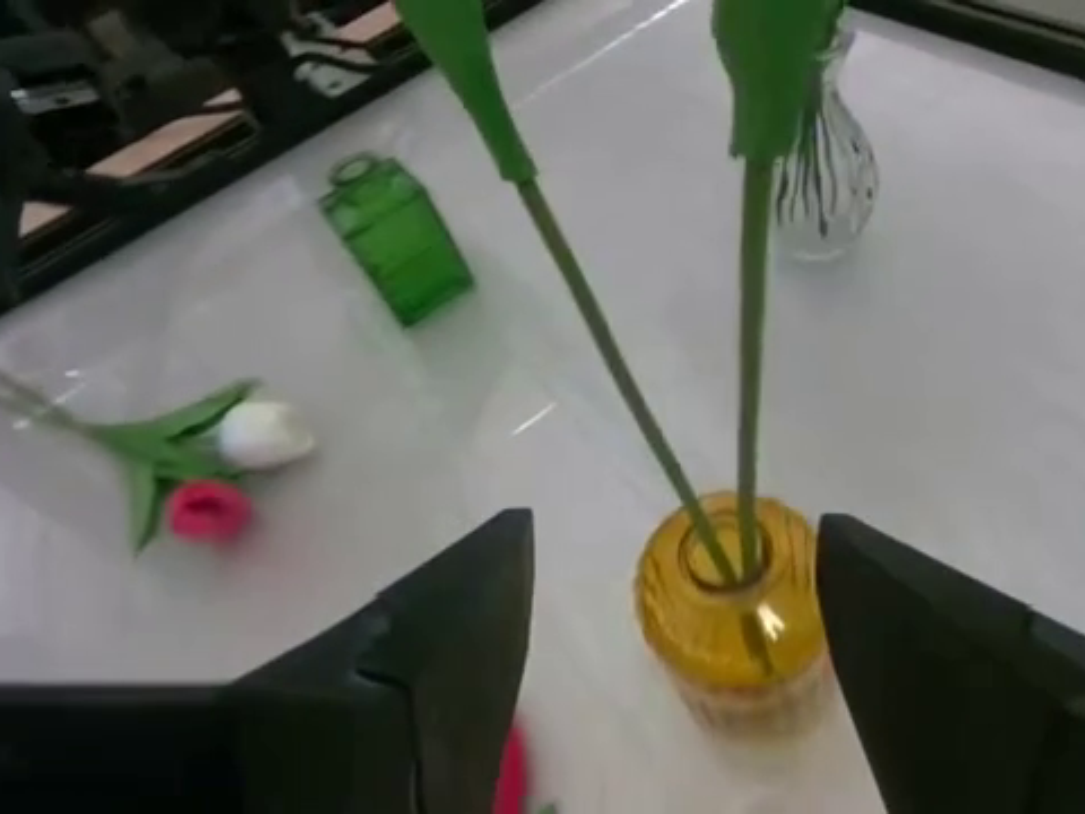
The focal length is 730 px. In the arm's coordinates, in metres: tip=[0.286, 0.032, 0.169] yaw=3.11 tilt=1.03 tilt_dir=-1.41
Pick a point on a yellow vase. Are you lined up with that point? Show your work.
Yellow vase: pixel (726, 609)
Where the gripper would land if lowered vertically: (809, 766)
Offset right in the picture ≈ -0.009 m
Offset up in the picture ≈ 0.024 m
Picture right, in the arm's axes = (cos(yaw), sin(yaw)) = (cos(3.11), sin(3.11)) = (-1.000, 0.032)
Picture up, in the arm's axes = (-sin(yaw), cos(yaw)) = (-0.032, -1.000)
Move = offset right · picture right + offset up · picture up = -0.009 · (-1.000, 0.032) + 0.024 · (-0.032, -1.000) = (0.008, -0.024) m
Goal = tip + move = (0.286, 0.032) + (0.008, -0.024) = (0.294, 0.008) m
Length of the move = √(0.008² + (-0.024)²) = 0.025 m
Lined up (within 0.02 m)? 0.025 ≥ 0.02, so no
